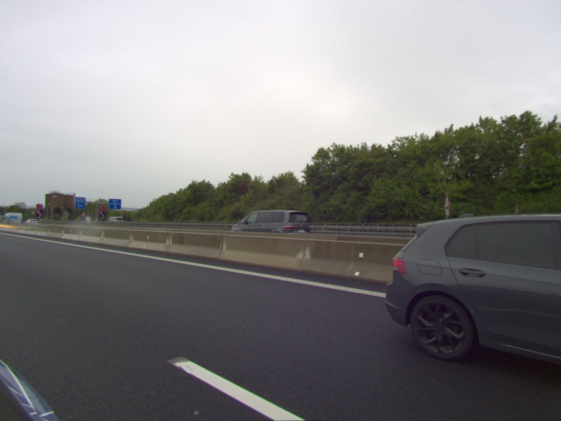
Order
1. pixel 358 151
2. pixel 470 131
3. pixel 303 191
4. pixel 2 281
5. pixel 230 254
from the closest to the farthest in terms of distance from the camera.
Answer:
pixel 2 281
pixel 230 254
pixel 470 131
pixel 358 151
pixel 303 191

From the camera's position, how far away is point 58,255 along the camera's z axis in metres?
14.2

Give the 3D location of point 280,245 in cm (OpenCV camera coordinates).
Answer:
(1, 93, 956)

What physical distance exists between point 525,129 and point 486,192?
1069 cm

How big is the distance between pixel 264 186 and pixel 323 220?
2564 inches

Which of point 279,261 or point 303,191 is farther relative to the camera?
point 303,191

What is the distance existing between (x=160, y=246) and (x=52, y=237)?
50.1 feet

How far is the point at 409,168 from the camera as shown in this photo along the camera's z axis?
51.6 metres

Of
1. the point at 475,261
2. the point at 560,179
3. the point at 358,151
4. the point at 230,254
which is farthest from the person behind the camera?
the point at 358,151

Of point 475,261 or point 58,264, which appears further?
point 58,264

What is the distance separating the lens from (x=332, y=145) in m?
62.2

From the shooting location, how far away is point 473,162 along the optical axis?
4290 cm

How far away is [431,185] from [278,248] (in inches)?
1518

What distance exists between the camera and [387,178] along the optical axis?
48.6 metres

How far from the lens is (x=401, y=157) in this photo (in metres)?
48.6

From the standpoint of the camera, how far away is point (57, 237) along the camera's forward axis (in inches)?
953

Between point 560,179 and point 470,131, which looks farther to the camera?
point 470,131

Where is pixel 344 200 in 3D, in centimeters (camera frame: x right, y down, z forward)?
(1001, -153, 5415)

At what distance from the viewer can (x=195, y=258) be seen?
12176mm

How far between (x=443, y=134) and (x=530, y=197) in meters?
17.9

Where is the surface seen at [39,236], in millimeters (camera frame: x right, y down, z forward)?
(-18243, 1910, 27431)

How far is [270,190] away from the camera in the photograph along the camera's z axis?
7445 cm

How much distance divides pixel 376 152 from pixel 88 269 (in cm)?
4699
